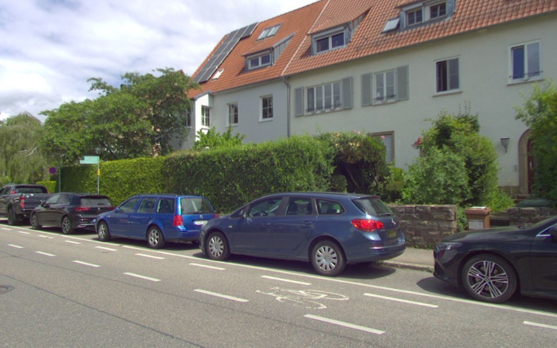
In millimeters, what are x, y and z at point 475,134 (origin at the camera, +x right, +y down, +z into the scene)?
(5574, -1101, 12446)

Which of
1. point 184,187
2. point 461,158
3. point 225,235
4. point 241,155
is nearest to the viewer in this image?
point 225,235

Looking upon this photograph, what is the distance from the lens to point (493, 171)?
11473 mm

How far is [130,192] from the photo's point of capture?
18458 millimetres

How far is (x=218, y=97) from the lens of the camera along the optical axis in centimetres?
2729

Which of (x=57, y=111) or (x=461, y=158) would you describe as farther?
(x=57, y=111)

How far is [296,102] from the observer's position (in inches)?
919

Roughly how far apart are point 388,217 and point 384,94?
17947 mm

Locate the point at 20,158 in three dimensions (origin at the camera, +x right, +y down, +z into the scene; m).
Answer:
(-17.66, -1.05, 27.56)

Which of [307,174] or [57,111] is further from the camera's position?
[57,111]

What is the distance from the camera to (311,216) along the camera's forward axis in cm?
789

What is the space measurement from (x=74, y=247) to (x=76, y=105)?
54.8ft

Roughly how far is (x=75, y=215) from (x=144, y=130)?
9077 mm

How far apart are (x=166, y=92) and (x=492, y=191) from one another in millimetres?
18525

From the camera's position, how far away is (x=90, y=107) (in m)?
21.2

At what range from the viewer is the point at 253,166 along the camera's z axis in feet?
46.0

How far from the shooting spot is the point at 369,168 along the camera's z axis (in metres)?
15.3

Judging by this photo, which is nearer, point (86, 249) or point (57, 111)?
point (86, 249)

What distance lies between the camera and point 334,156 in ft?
48.3

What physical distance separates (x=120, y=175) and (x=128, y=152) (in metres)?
2.99

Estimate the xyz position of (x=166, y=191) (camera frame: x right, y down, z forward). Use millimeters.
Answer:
(-4592, 690, 16901)

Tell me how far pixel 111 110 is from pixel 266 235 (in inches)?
615

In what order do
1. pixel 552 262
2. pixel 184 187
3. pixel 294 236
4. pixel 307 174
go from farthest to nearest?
pixel 184 187 → pixel 307 174 → pixel 294 236 → pixel 552 262
